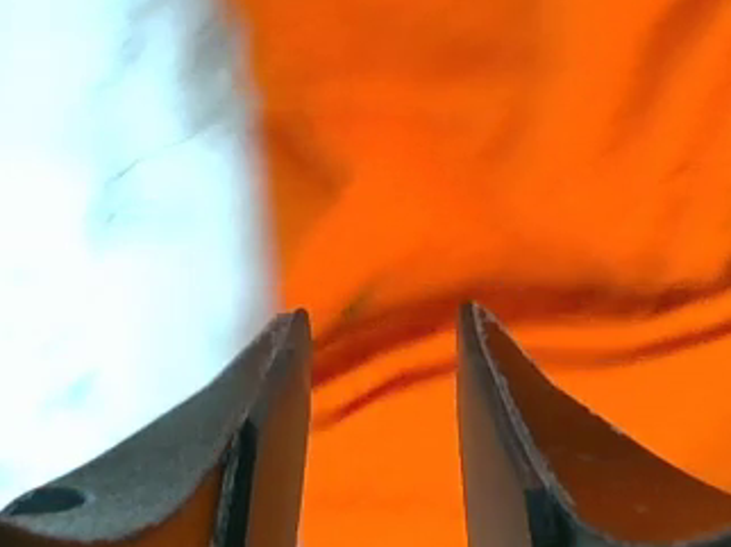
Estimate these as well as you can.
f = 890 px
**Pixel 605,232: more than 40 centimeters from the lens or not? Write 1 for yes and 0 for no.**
0

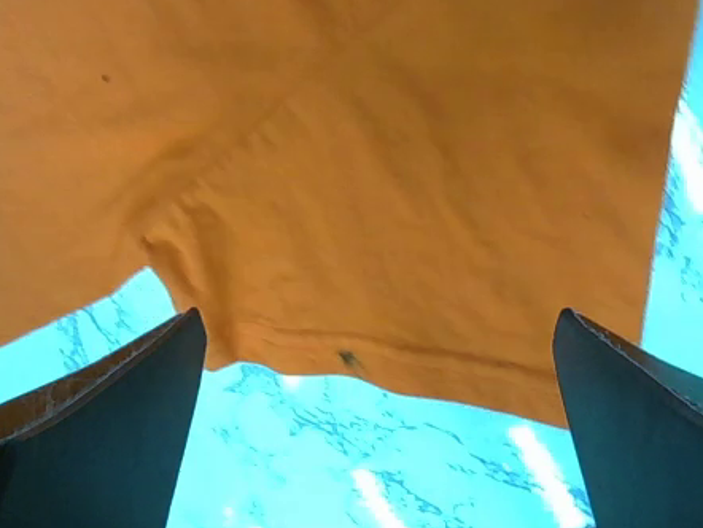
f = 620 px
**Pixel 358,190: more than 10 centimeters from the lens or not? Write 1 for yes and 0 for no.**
1

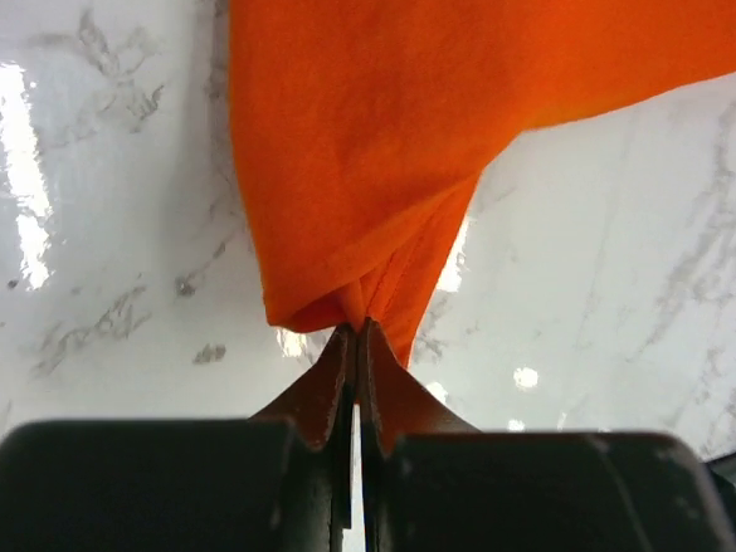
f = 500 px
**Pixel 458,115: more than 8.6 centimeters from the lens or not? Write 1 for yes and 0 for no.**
1

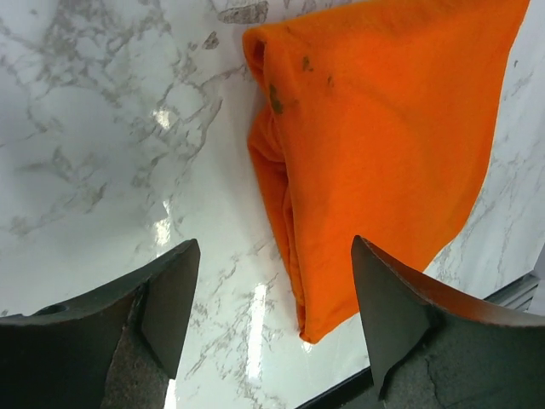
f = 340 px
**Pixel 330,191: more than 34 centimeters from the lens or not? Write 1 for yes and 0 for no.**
0

